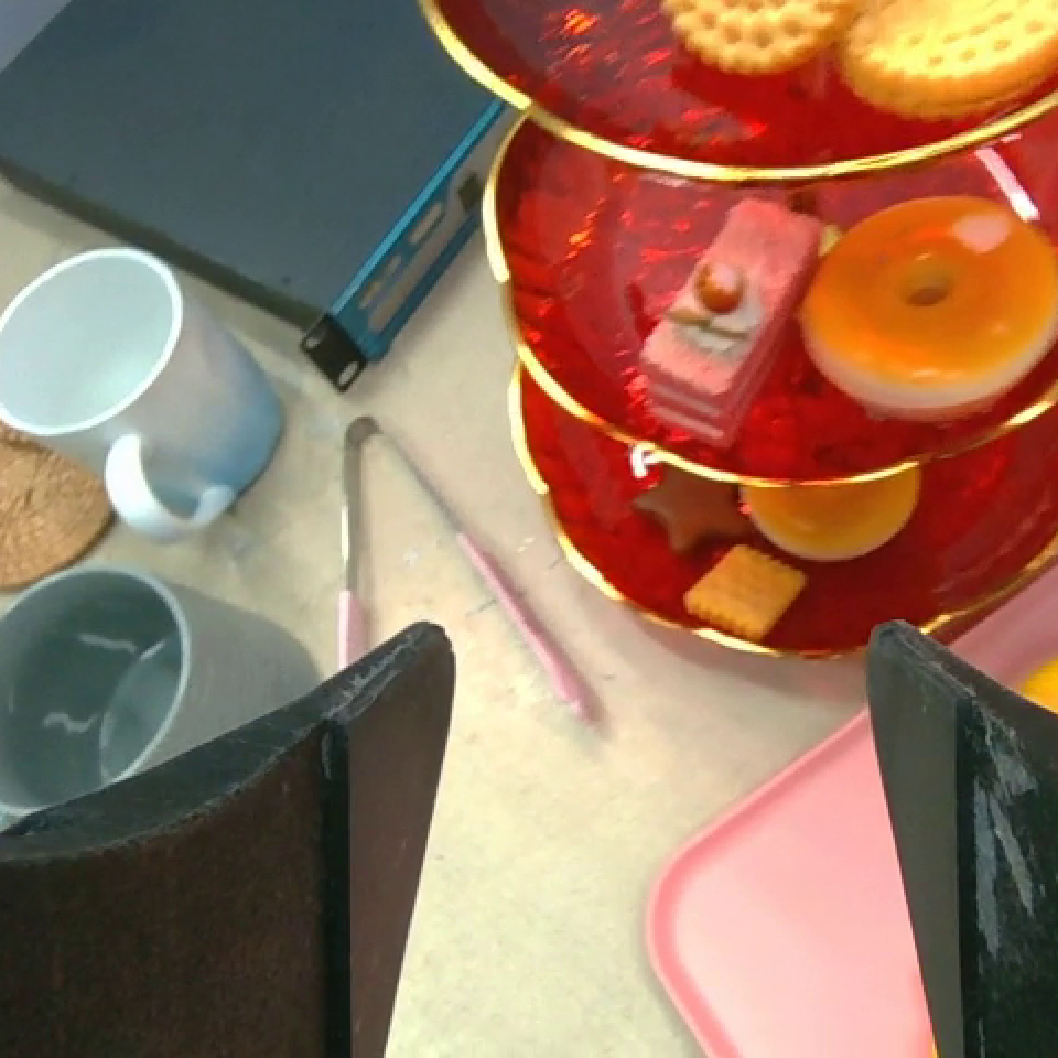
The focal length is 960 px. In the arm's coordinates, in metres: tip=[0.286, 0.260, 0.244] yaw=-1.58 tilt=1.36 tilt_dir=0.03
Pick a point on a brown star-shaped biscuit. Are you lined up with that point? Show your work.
Brown star-shaped biscuit: at (693, 505)
Where the gripper would land, going straight down: (767, 857)
Offset right in the image ≈ -0.022 m
Offset up in the image ≈ 0.136 m
Image right, in the arm's axes = (cos(yaw), sin(yaw)) = (cos(-1.58), sin(-1.58)) = (-0.009, -1.000)
Image up, in the arm's axes = (-sin(yaw), cos(yaw)) = (1.000, -0.009)
Move = offset right × image right + offset up × image up = -0.022 × (-0.009, -1.000) + 0.136 × (1.000, -0.009) = (0.136, 0.021) m
Goal = tip + move = (0.286, 0.260) + (0.136, 0.021) = (0.422, 0.281) m
Length of the move = √(0.136² + 0.021²) = 0.138 m
Lined up (within 0.02 m)? 0.138 ≥ 0.02, so no
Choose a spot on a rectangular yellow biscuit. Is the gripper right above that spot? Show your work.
Rectangular yellow biscuit: at (743, 594)
Where the gripper would land, going straight down: (767, 857)
Offset right in the image ≈ -0.002 m
Offset up in the image ≈ 0.092 m
Image right, in the arm's axes = (cos(yaw), sin(yaw)) = (cos(-1.58), sin(-1.58)) = (-0.009, -1.000)
Image up, in the arm's axes = (-sin(yaw), cos(yaw)) = (1.000, -0.009)
Move = offset right × image right + offset up × image up = -0.002 × (-0.009, -1.000) + 0.092 × (1.000, -0.009) = (0.092, 0.001) m
Goal = tip + move = (0.286, 0.260) + (0.092, 0.001) = (0.378, 0.261) m
Length of the move = √(0.092² + 0.001²) = 0.092 m
Lined up (within 0.02 m)? 0.092 ≥ 0.02, so no
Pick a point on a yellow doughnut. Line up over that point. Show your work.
Yellow doughnut: at (933, 309)
Where the gripper would land, going straight down: (767, 857)
Offset right in the image ≈ 0.063 m
Offset up in the image ≈ 0.120 m
Image right, in the arm's axes = (cos(yaw), sin(yaw)) = (cos(-1.58), sin(-1.58)) = (-0.009, -1.000)
Image up, in the arm's axes = (-sin(yaw), cos(yaw)) = (1.000, -0.009)
Move = offset right × image right + offset up × image up = 0.063 × (-0.009, -1.000) + 0.120 × (1.000, -0.009) = (0.119, -0.064) m
Goal = tip + move = (0.286, 0.260) + (0.119, -0.064) = (0.405, 0.196) m
Length of the move = √(0.119² + (-0.064)²) = 0.135 m
Already lined up (within 0.02 m)? 0.135 ≥ 0.02, so no
